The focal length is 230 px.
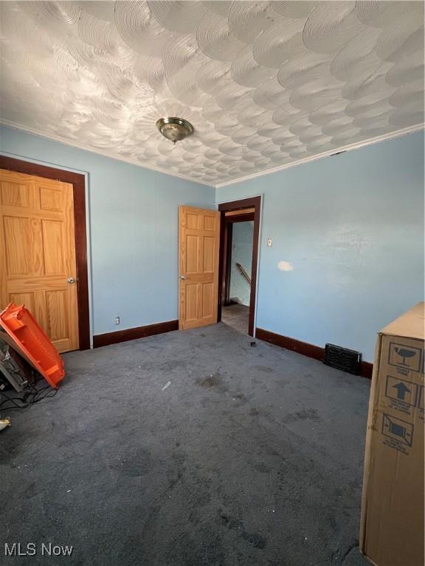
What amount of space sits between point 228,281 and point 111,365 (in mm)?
3828

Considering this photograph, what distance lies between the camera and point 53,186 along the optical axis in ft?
8.71

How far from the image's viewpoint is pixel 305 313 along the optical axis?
309 cm

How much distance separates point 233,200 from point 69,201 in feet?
7.78

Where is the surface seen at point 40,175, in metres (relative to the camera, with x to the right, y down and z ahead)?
(-1.90, -1.19, 2.57)

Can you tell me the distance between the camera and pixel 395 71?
149cm

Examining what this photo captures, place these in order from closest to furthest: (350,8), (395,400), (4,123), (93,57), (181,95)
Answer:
(395,400) → (350,8) → (93,57) → (181,95) → (4,123)

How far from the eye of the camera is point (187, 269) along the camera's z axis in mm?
3873

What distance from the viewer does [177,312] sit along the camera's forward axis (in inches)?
153

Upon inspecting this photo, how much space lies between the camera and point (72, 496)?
1.23 m

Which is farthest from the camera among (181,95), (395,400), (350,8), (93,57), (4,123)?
(4,123)

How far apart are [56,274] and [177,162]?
2097mm

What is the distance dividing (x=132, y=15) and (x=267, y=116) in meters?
1.24

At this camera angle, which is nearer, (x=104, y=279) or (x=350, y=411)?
(x=350, y=411)

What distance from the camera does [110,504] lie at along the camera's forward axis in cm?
119

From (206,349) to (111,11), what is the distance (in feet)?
10.00

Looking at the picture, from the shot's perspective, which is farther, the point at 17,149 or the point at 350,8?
the point at 17,149

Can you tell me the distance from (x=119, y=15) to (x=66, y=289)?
2.58 m

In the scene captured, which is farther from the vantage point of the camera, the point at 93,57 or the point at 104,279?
the point at 104,279

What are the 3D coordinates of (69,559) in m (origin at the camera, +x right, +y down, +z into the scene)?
(-0.60, 1.17, 0.98)

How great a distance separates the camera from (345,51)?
1362mm

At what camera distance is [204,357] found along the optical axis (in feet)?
9.51

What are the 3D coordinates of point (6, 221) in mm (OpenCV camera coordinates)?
(-2155, -644, 2424)
